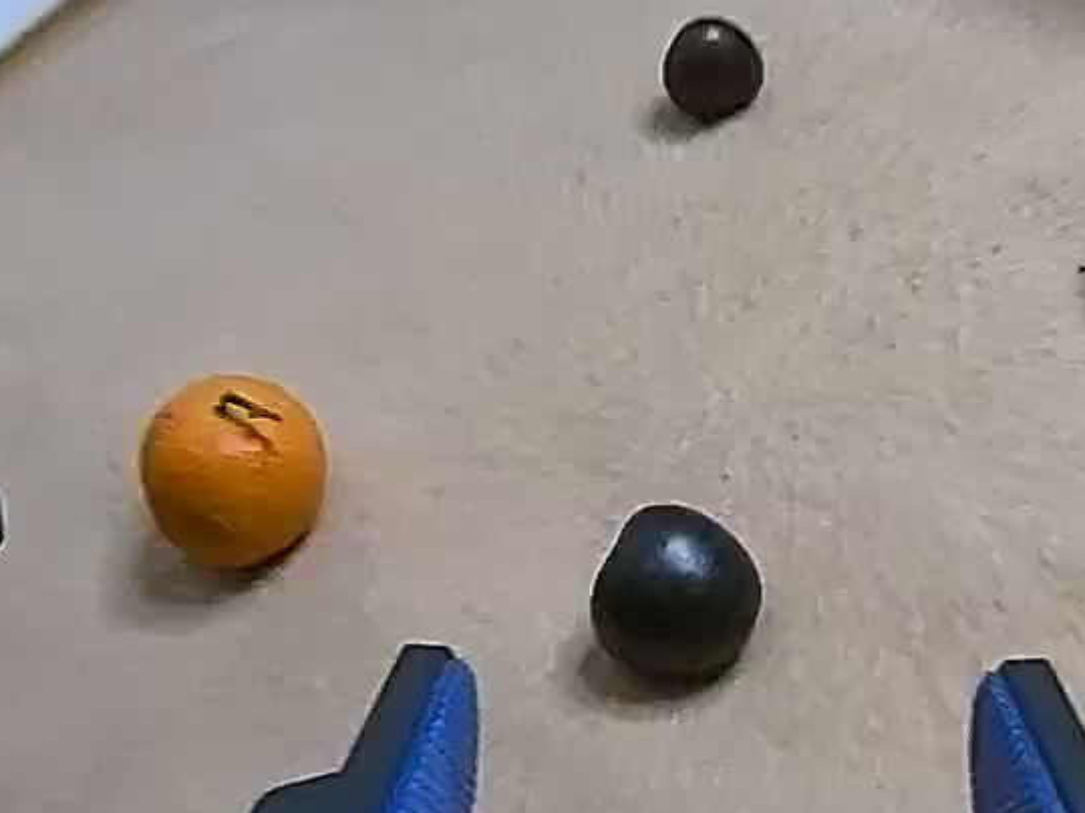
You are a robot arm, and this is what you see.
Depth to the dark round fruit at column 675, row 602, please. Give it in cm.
18.6
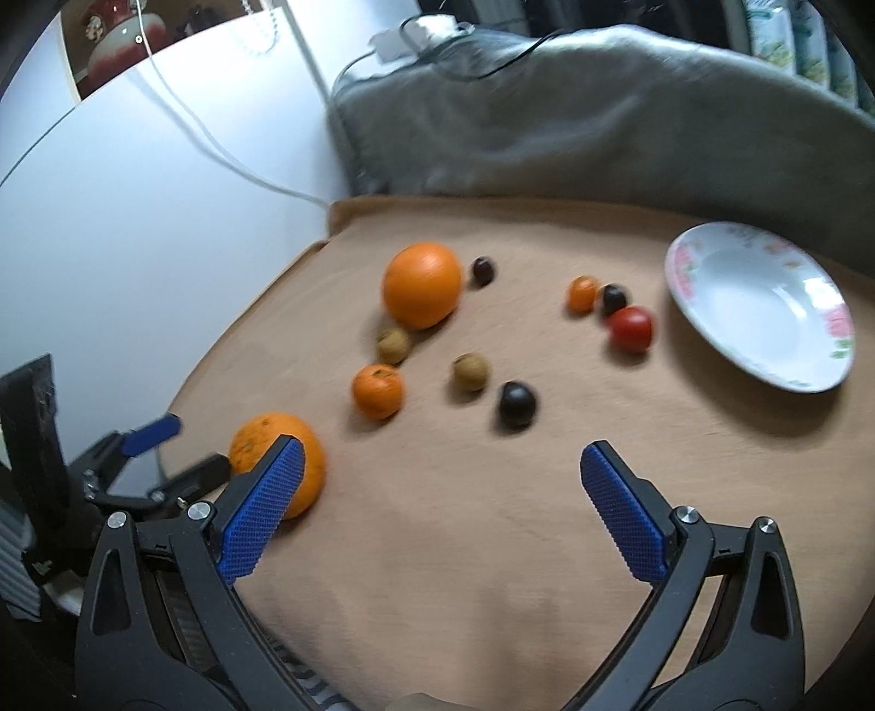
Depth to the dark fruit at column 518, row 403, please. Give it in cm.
18.6
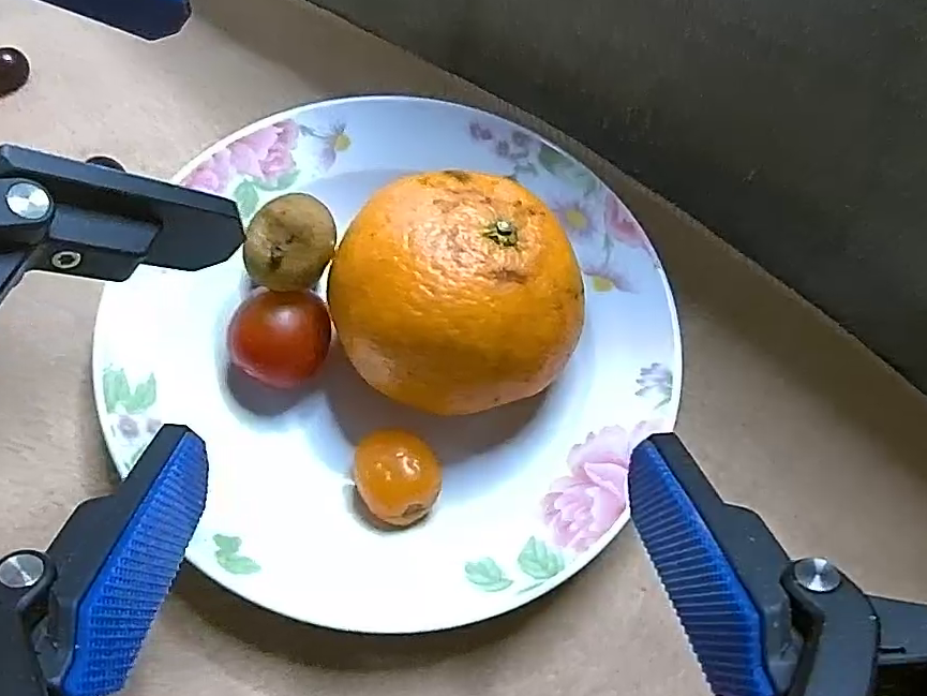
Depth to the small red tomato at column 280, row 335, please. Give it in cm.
19.0
